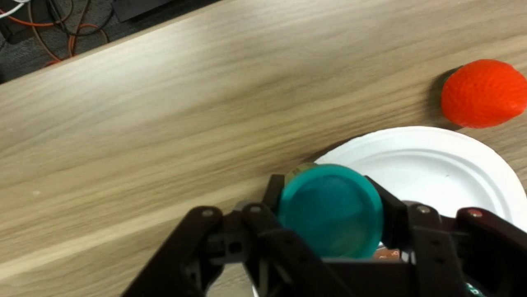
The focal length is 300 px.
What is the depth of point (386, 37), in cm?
20.3
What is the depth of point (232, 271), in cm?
25.0
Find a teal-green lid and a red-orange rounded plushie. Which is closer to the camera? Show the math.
Teal-green lid: pixel (331, 212), depth ≈ 14.6 cm
Red-orange rounded plushie: pixel (483, 94), depth ≈ 17.6 cm
Comparison: 14.6 < 17.6
Answer: teal-green lid
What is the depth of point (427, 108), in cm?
21.8
